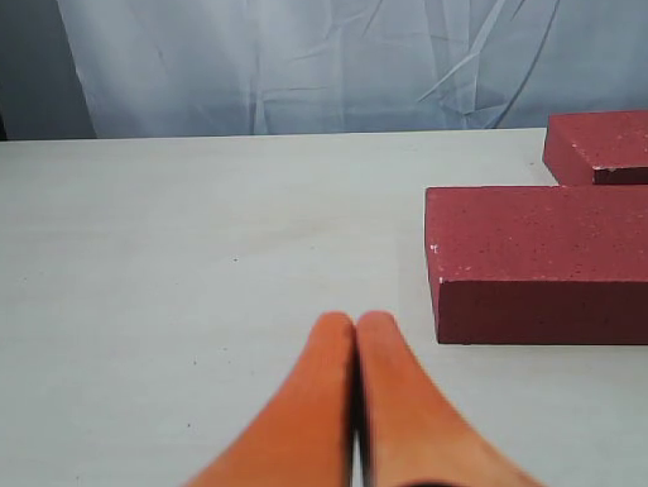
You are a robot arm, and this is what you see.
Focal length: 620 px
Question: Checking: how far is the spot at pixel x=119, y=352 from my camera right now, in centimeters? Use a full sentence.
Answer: The spot at pixel x=119, y=352 appears at a camera distance of 40.9 cm.

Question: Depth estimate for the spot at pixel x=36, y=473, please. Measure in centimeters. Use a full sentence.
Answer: The range from the camera to the spot at pixel x=36, y=473 is 33.6 cm.

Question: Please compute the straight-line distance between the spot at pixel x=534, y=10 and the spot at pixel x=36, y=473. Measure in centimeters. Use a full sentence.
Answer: Going straight from the spot at pixel x=534, y=10 to the spot at pixel x=36, y=473 covers 58.6 cm.

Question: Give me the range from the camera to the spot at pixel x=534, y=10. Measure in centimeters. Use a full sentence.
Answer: The distance from the camera to the spot at pixel x=534, y=10 is 62.4 cm.

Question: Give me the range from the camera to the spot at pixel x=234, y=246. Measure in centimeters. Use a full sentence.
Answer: The depth of the spot at pixel x=234, y=246 is 50.6 cm.

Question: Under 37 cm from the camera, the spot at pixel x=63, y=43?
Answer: No.

